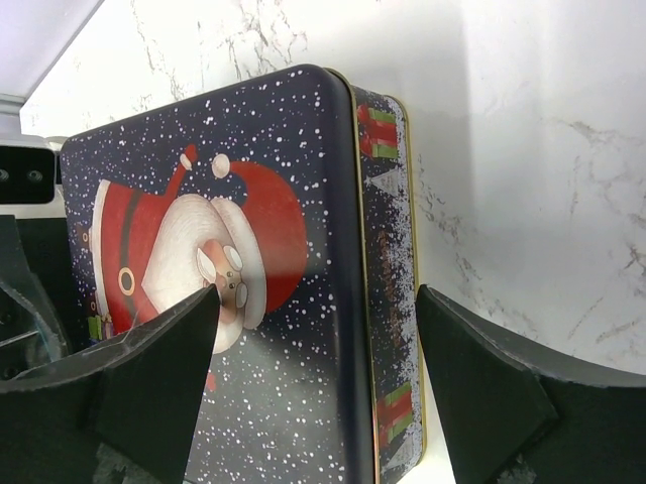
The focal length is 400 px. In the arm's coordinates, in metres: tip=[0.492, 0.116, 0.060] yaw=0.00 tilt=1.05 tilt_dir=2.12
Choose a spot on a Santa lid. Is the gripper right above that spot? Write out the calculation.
Santa lid: at (270, 232)
Spot straight below the gripper: (316, 297)
Gap right in the picture ≈ -0.004 m
Gap up in the picture ≈ 0.025 m
Picture right, in the arm's axes = (cos(yaw), sin(yaw)) = (cos(0.00), sin(0.00)) = (1.000, 0.000)
Picture up, in the arm's axes = (-sin(yaw), cos(yaw)) = (0.000, 1.000)
Move = gap right × picture right + gap up × picture up = -0.004 × (1.000, 0.000) + 0.025 × (0.000, 1.000) = (-0.004, 0.025) m
New position = tip + move = (0.492, 0.116) + (-0.004, 0.025) = (0.488, 0.141) m
Distance to move = √((-0.004)² + 0.025²) = 0.025 m
Lined up (within 0.02 m)? 0.025 ≥ 0.02, so no
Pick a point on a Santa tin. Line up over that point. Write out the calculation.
Santa tin: at (260, 189)
Spot straight below the gripper: (316, 297)
Gap right in the picture ≈ -0.007 m
Gap up in the picture ≈ 0.040 m
Picture right, in the arm's axes = (cos(yaw), sin(yaw)) = (cos(0.00), sin(0.00)) = (1.000, 0.000)
Picture up, in the arm's axes = (-sin(yaw), cos(yaw)) = (0.000, 1.000)
Move = gap right × picture right + gap up × picture up = -0.007 × (1.000, 0.000) + 0.040 × (0.000, 1.000) = (-0.007, 0.040) m
New position = tip + move = (0.492, 0.116) + (-0.007, 0.040) = (0.485, 0.156) m
Distance to move = √((-0.007)² + 0.040²) = 0.041 m
Already lined up (within 0.02 m)? 0.041 ≥ 0.02, so no
